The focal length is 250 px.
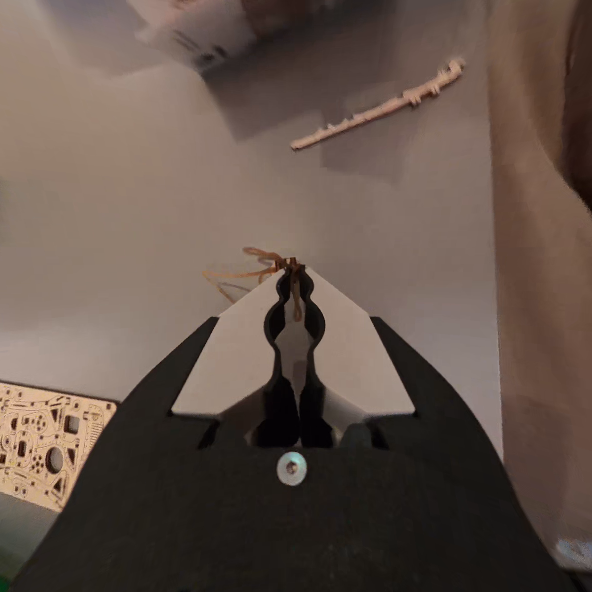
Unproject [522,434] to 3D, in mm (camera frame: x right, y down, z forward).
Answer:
(123, 75, 135)

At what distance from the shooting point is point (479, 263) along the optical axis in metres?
0.143

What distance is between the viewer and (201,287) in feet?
0.629

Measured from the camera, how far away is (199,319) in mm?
189

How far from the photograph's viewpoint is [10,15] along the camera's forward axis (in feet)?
1.021

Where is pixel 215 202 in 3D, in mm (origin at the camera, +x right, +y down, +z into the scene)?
(-64, -74, 197)

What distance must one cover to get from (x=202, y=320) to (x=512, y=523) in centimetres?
18.2

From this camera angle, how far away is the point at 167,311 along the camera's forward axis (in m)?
0.197

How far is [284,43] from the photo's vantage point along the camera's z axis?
197 mm

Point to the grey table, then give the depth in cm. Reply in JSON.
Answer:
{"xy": [128, 208], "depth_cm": 22.1}

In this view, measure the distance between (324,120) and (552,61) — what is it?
136mm

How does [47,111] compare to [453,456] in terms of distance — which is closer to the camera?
[453,456]

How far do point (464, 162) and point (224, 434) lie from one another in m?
0.189

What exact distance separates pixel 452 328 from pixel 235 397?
13.1cm

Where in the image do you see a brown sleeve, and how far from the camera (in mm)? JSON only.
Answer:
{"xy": [544, 256], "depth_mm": 138}

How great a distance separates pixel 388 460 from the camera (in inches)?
2.01

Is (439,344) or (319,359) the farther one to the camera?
(439,344)

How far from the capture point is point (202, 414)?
0.063 meters

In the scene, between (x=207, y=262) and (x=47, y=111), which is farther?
(x=47, y=111)
